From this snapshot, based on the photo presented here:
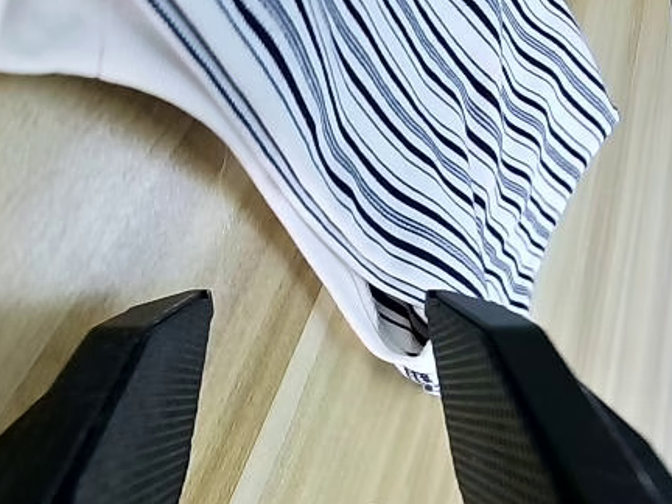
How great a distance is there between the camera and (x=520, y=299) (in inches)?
9.62

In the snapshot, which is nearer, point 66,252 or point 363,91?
point 66,252

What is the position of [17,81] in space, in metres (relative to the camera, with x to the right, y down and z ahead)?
(-0.061, -0.033, 0.091)

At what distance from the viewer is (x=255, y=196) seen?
0.435ft

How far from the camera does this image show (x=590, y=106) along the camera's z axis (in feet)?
1.002

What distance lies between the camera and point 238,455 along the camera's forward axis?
131mm

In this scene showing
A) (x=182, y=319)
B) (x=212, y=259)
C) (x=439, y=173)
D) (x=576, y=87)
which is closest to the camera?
(x=182, y=319)

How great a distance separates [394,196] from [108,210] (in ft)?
0.319

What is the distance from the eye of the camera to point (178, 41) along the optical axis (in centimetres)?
10.2

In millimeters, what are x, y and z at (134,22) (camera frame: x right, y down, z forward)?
(-41, -47, 98)

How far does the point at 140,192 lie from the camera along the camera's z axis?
0.107 metres

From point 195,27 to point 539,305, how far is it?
0.762 ft

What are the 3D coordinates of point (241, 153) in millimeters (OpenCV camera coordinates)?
(-24, -25, 121)

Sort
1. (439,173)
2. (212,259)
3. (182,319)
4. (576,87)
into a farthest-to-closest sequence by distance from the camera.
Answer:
(576,87)
(439,173)
(212,259)
(182,319)

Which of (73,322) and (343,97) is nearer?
(73,322)

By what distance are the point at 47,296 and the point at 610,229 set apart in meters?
0.418

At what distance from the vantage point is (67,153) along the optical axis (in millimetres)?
96

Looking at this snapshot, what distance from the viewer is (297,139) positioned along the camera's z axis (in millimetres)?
130

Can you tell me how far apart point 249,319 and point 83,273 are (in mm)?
47

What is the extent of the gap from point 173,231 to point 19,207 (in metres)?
0.032

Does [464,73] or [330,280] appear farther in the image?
[464,73]

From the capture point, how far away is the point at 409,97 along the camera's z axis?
0.175 meters

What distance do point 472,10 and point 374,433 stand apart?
0.179 meters
